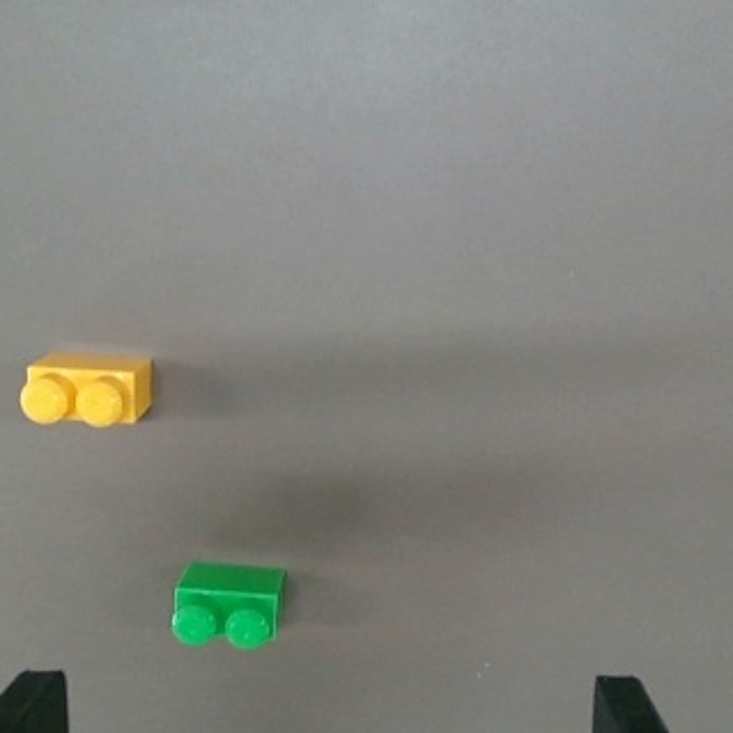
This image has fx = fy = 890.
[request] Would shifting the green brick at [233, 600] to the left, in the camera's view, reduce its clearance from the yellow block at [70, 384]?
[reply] yes
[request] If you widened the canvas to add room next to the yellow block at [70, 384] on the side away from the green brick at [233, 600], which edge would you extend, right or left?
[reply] left
